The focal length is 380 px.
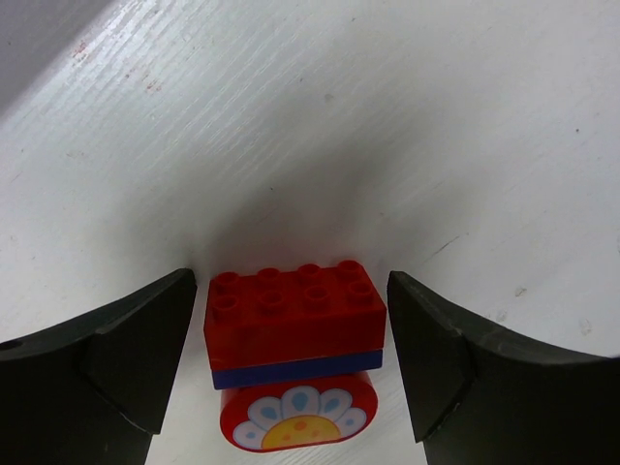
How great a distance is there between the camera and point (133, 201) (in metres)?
0.14

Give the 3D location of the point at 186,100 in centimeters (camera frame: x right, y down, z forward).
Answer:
(-3.8, -4.4, 12.4)

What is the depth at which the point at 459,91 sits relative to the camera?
135 millimetres

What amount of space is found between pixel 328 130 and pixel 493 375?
9.6 cm

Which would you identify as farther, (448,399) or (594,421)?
(448,399)

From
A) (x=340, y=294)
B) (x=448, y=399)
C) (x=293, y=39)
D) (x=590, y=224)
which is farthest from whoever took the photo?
(x=590, y=224)

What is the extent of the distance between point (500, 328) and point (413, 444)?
171 millimetres

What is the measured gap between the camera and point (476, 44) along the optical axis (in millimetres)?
129

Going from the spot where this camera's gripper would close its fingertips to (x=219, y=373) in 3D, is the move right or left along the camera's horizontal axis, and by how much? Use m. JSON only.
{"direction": "left", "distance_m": 0.025}

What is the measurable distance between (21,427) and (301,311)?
8.6 centimetres

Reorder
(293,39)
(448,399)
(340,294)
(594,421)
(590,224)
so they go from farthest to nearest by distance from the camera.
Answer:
(590,224), (340,294), (293,39), (448,399), (594,421)

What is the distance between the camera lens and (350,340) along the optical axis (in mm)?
139

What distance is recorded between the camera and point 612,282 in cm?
18.8

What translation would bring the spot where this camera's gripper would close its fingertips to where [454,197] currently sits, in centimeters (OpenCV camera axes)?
(6.7, -3.3, 0.4)

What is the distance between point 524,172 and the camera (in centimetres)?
15.4

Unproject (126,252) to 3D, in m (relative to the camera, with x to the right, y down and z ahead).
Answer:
(-0.067, 0.006, 0.143)

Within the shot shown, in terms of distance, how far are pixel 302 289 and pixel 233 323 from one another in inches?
1.19

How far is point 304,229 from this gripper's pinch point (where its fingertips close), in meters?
0.02

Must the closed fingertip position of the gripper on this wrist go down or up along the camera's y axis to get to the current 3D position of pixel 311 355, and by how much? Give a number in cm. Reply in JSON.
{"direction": "down", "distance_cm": 2.7}

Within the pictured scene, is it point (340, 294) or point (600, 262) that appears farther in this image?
point (600, 262)

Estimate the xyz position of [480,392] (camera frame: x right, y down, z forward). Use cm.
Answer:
(3.3, 2.9, 7.0)

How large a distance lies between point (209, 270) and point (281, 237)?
3.2cm

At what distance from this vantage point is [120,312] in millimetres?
99

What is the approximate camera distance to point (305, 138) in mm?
135

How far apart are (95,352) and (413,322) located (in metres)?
0.08

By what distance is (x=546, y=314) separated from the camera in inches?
7.52

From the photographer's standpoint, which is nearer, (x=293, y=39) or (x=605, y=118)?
(x=293, y=39)
